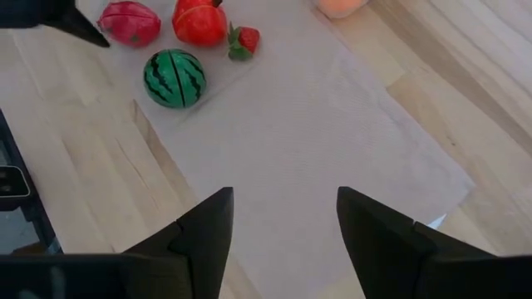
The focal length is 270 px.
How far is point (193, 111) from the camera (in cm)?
31.2
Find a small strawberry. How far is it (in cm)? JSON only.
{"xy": [244, 36], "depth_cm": 28.8}
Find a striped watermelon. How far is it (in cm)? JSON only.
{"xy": [174, 75], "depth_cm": 26.1}
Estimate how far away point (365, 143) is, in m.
0.28
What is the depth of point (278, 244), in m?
0.28
